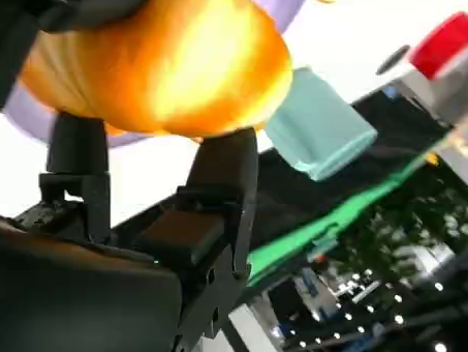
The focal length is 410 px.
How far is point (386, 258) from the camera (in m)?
3.647
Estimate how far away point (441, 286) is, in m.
3.980
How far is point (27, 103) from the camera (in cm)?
19.8
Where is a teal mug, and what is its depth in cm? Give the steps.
Position in the image: (316, 132)
Opposite edges: (283, 158), (341, 98)
Apparent size = sqrt((341 - 283)**2 + (158 - 98)**2) = 83 px
Physical size ~ 8.3 cm
Distance from the camera = focal length * physical size / apparent size = 410 * 8.3 / 83 = 41.0 cm
